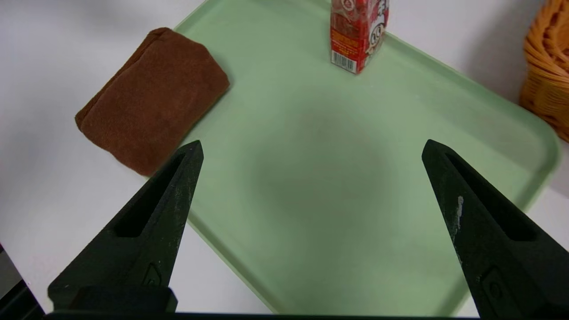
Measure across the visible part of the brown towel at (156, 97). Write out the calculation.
Physical span ≈ 12.2 cm
Edge pixels: (109, 151), (203, 45)
Span in pixels = √((203 − 109)² + (151 − 45)²) = 142 px
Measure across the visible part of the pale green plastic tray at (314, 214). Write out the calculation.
Physical span ≈ 27.9 cm
Edge pixels: (256, 293), (398, 39)
Span in pixels = √((398 − 256)² + (293 − 39)²) = 291 px
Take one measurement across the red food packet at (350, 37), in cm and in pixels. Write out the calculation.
Physical span ≈ 5.2 cm
Edge pixels: (330, 37), (383, 37)
Span in pixels = 383 − 330 = 53 px
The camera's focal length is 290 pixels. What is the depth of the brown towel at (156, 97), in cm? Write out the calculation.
Depth = focal length × physical span ÷ span in pixels = 290 × 12.2 ÷ 142 = 24.9 cm
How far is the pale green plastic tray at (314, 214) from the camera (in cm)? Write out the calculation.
Depth = focal length × physical span ÷ span in pixels = 290 × 27.9 ÷ 291 = 27.8 cm
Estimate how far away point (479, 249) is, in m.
0.08
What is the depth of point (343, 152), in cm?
26.9
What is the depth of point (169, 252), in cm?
8.4
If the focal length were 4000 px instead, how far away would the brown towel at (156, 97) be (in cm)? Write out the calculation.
Depth = focal length × physical span ÷ span in pixels = 4000 × 12.2 ÷ 142 = 343.7 cm
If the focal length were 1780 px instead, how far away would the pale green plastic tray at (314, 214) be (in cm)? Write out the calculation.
Depth = focal length × physical span ÷ span in pixels = 1780 × 27.9 ÷ 291 = 170.7 cm
